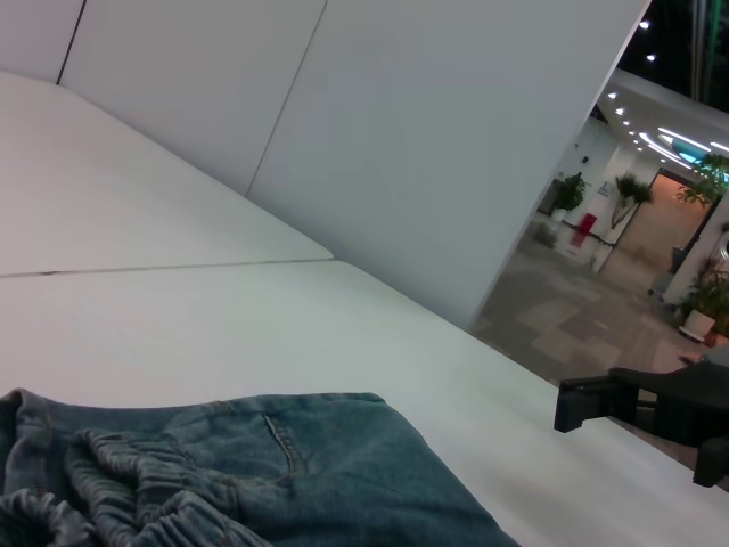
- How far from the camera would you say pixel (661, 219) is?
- It's about 4.807 m away.
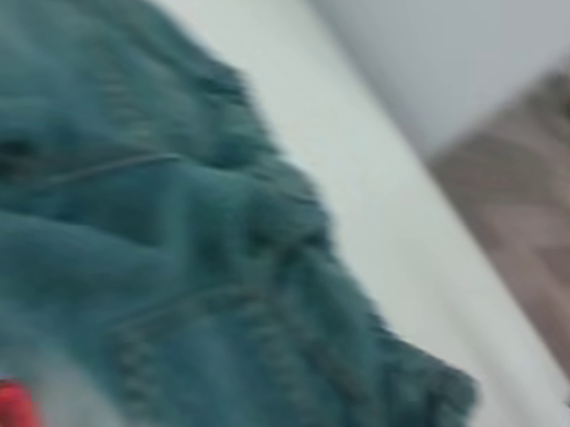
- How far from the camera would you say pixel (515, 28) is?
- It's about 0.958 m away.
